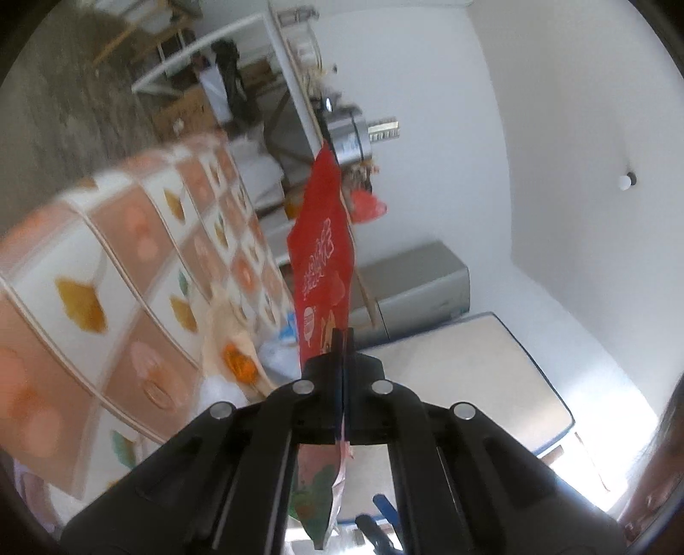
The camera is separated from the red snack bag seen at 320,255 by thirteen centimetres.
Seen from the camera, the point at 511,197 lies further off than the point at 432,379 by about seventy-two centimetres.
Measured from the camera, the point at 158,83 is eighty-six centimetres away.
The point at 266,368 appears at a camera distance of thirty-three centimetres.
